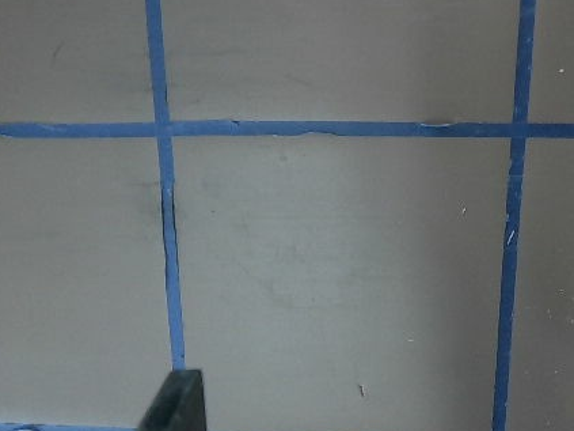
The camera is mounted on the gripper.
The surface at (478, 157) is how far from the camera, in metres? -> Around 0.413 metres
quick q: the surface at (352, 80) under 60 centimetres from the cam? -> Yes
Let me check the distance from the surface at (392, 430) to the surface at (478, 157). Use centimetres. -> Around 21.2 centimetres
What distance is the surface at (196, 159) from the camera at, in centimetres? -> Around 44.4 centimetres
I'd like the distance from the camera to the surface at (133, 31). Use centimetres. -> Around 43.0 centimetres
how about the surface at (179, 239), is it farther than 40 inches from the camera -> No
